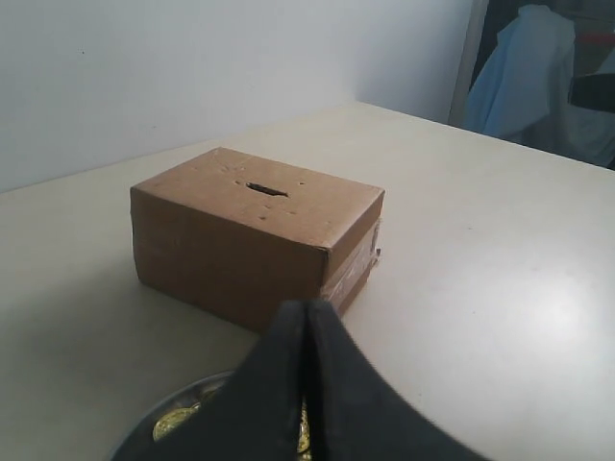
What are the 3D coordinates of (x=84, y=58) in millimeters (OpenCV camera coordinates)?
(-288, -196, 621)

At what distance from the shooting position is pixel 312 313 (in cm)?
10.6

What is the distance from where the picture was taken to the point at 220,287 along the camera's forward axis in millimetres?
409

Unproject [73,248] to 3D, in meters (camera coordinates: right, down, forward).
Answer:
(-0.248, 0.042, 0.509)

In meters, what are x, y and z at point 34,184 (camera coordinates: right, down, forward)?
(-0.360, -0.032, 0.634)

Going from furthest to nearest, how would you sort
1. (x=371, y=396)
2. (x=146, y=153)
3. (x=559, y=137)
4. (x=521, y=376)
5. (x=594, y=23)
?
(x=559, y=137) → (x=594, y=23) → (x=146, y=153) → (x=521, y=376) → (x=371, y=396)

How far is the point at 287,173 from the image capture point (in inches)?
18.20

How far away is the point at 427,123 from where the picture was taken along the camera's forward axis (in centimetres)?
98.4

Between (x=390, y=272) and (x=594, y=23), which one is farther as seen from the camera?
(x=594, y=23)

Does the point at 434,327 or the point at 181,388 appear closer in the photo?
the point at 181,388

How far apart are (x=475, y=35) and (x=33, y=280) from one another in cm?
139.6

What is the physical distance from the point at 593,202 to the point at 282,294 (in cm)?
53.8

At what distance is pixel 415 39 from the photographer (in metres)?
1.207

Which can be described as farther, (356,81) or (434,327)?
(356,81)

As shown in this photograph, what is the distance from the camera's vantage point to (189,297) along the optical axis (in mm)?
434

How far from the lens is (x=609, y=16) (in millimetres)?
1666

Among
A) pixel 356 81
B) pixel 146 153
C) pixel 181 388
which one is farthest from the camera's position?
pixel 356 81

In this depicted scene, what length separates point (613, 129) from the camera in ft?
6.124

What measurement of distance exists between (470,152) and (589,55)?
1.248 metres

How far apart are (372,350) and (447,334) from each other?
74mm

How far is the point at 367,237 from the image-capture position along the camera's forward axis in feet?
1.420

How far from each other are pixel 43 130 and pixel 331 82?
1.921 ft

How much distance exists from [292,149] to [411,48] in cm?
58.0
